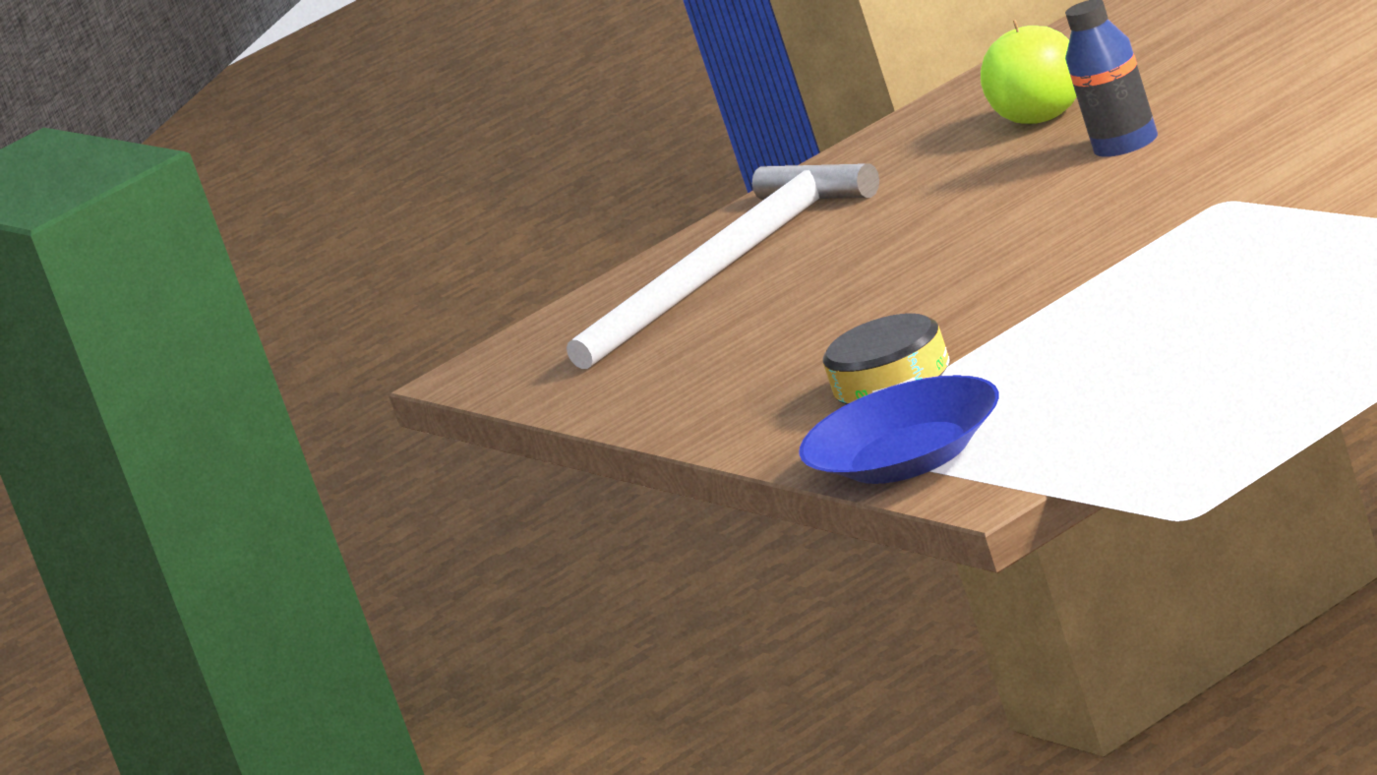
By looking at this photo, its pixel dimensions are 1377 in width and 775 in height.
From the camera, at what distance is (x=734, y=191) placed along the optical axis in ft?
22.30

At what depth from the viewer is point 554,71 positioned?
7585 millimetres

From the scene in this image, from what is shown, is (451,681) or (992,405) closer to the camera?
(992,405)

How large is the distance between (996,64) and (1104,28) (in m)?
0.14

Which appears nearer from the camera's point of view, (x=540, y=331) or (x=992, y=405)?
(x=992, y=405)

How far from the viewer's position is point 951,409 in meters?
3.43

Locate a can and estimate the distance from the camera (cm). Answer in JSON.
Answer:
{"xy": [884, 355], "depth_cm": 348.7}

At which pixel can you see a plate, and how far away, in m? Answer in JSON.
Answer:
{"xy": [901, 429], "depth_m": 3.437}

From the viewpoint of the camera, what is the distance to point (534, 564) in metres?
5.79

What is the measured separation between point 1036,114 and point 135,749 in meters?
1.77

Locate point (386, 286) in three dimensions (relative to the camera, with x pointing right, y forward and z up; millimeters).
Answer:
(-416, 6896, 139)

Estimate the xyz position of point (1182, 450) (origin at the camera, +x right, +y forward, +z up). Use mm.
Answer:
(321, 3259, -41)

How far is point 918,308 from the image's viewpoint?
3.65 metres

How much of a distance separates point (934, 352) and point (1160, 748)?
4.680 ft

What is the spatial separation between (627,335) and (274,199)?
12.186ft

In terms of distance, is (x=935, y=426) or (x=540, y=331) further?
(x=540, y=331)

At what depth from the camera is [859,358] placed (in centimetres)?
349.8

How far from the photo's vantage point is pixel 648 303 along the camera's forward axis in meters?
3.79

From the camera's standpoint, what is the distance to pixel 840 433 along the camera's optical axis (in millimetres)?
3436
